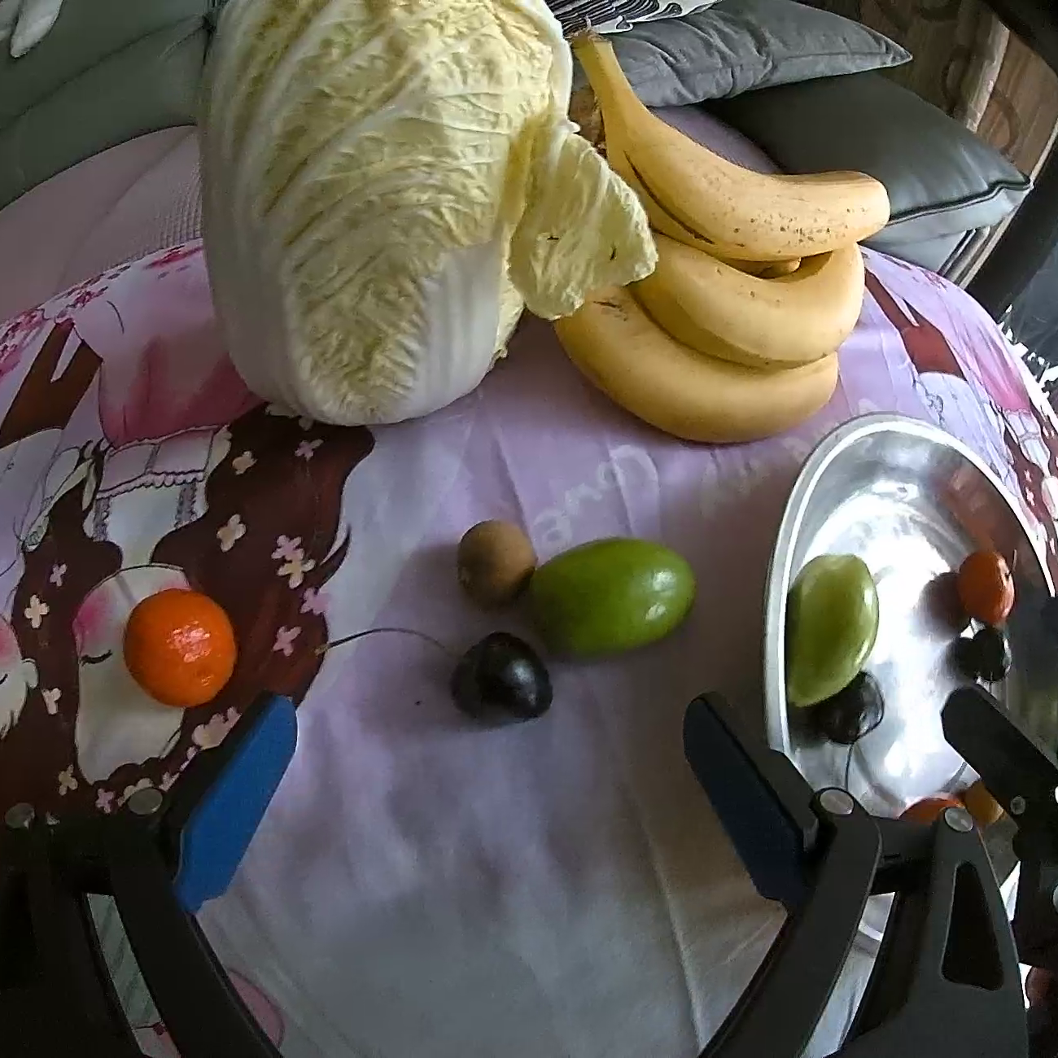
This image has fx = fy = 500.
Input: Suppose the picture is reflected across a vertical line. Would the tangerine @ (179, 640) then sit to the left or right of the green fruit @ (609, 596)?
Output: Right
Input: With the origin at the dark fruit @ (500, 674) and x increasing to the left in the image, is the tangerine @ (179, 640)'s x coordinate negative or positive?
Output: Positive
